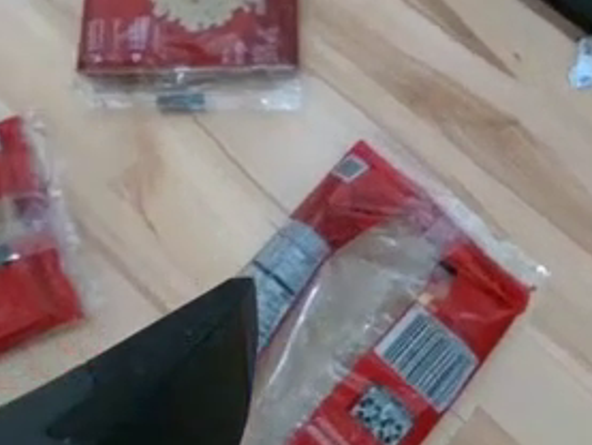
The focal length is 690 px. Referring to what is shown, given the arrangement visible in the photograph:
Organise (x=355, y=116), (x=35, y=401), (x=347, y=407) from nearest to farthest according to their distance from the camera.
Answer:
(x=35, y=401) → (x=347, y=407) → (x=355, y=116)

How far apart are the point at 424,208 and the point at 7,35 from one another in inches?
8.99

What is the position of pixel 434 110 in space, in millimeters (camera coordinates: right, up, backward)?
(70, 56, -335)

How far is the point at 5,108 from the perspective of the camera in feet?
1.153

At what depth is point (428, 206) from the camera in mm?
309

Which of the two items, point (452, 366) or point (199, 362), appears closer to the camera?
point (199, 362)

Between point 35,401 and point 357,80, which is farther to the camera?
point 357,80

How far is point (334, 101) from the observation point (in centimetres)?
34.1

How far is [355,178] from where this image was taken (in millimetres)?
313

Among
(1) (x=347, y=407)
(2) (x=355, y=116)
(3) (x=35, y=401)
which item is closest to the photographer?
(3) (x=35, y=401)

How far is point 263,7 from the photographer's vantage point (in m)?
0.348

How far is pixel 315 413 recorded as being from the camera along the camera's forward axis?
0.286 metres

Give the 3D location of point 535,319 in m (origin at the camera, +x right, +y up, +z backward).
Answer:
(0.108, -0.044, -0.302)

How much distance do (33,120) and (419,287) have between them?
20.3 cm

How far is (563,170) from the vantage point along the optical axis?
12.66 inches

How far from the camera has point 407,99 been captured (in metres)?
0.339

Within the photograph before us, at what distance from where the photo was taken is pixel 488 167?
32.5 centimetres

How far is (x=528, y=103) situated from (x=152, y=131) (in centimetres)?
18.6

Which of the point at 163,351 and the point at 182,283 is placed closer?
the point at 163,351

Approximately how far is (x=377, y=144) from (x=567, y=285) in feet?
0.365

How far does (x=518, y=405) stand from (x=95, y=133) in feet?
0.766

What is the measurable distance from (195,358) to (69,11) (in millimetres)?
324

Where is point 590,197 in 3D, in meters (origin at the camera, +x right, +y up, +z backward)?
(0.142, 0.012, -0.317)
